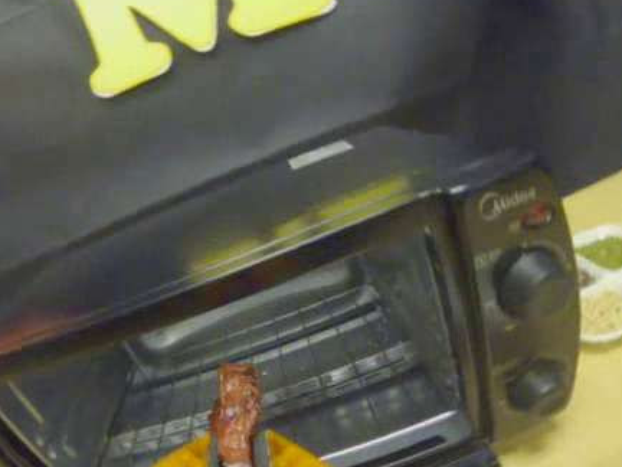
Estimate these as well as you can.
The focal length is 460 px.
Q: distance from camera to the point at column 269, row 90? I need it in millimeters.
A: Roughly 599mm
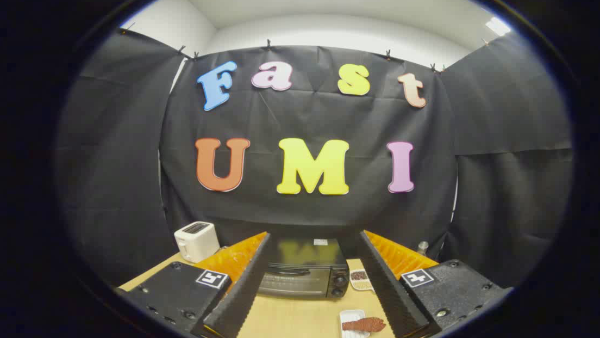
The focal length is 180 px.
Q: distance from camera to the toaster oven near column 304, row 272? I need it in millimeters.
A: Roughly 403mm
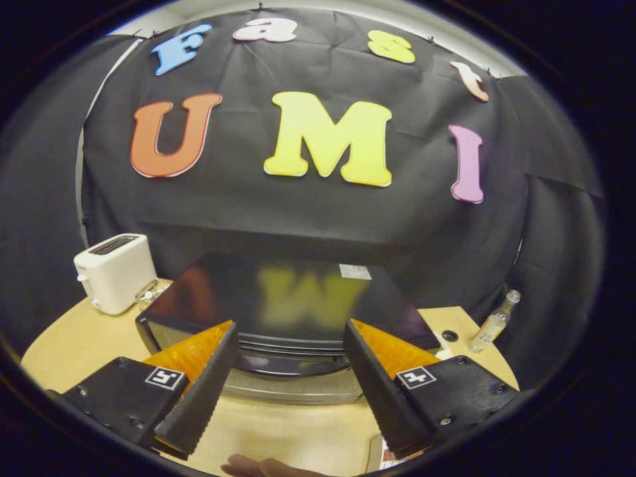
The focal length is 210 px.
Q: distance from camera to the white toaster near column 116, row 271? I need it in millimeters.
A: Roughly 323mm
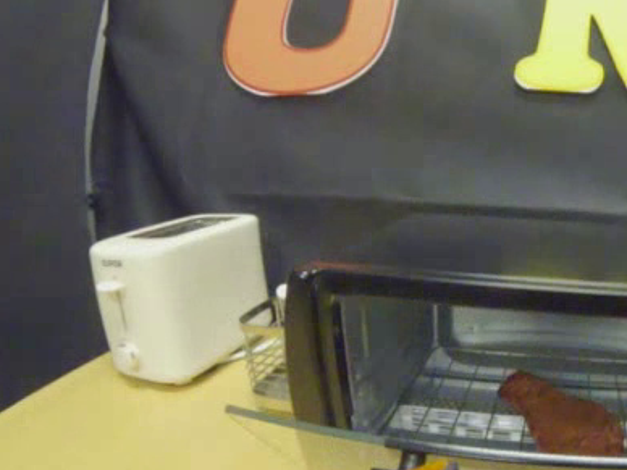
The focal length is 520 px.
Q: distance from camera to the toaster oven near column 595, row 364? I need it in millimeters.
A: Roughly 419mm
